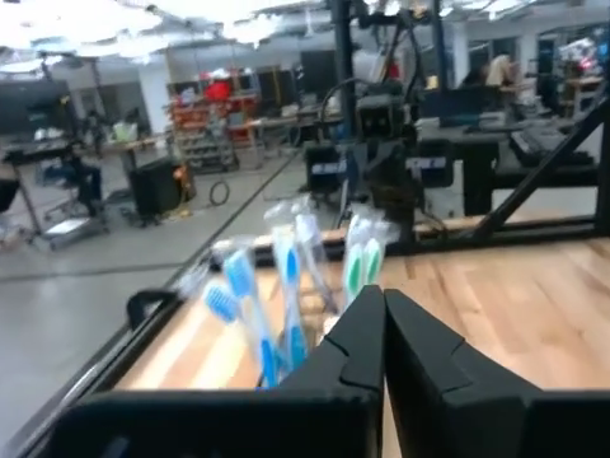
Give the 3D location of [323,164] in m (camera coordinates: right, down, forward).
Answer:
(0.026, -0.086, 0.556)

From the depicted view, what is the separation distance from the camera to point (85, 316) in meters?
2.514

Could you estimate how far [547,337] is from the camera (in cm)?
45.2

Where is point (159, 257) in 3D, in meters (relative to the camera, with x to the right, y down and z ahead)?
(-1.089, 0.216, 3.217)

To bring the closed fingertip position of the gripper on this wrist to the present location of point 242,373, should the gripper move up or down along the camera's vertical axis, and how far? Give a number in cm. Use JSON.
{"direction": "down", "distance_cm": 14.8}

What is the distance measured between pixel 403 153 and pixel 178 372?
385mm

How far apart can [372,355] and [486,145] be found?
104.6cm

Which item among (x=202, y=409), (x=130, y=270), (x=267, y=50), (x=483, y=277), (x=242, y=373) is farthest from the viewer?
(x=267, y=50)

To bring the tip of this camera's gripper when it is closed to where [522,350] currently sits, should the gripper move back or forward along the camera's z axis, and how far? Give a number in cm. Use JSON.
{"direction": "forward", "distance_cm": 33.1}

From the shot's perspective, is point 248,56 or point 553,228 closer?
point 553,228

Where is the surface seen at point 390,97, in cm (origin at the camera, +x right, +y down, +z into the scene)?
(11.2, -17.0, 52.5)

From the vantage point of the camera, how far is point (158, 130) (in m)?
4.378

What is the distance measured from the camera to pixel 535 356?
42.6cm

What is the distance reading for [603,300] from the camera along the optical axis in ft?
1.639

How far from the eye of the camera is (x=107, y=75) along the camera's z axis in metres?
4.160

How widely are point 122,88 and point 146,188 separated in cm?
109.9

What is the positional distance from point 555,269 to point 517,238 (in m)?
0.106

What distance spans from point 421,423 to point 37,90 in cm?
425.6

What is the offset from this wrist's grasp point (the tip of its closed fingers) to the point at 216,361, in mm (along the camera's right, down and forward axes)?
(-128, 143, 407)

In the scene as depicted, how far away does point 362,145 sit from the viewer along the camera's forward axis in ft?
1.716

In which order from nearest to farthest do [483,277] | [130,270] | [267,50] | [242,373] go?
[242,373], [483,277], [130,270], [267,50]

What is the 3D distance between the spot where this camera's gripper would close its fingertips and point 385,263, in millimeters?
608

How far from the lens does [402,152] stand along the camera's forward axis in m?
0.514

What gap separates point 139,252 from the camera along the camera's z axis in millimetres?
3385

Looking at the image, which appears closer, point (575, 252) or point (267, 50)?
point (575, 252)

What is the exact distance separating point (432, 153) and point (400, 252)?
0.837 ft

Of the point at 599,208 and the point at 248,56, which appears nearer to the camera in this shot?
the point at 599,208
